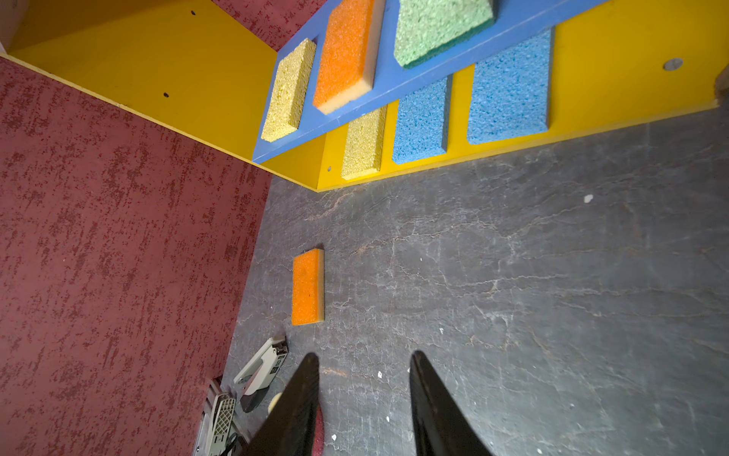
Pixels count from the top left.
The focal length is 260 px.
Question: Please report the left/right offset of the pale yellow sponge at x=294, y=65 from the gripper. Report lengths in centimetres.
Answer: 9.1 centimetres left.

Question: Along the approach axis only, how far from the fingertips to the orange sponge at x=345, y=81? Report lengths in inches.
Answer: 8.0 inches.

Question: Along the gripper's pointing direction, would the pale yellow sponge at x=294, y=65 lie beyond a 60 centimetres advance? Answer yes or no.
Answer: No.

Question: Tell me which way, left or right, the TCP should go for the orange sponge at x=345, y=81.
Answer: Left.

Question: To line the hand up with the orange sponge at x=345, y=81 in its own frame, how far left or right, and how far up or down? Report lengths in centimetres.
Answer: 1.5 centimetres left / 9.2 centimetres up.

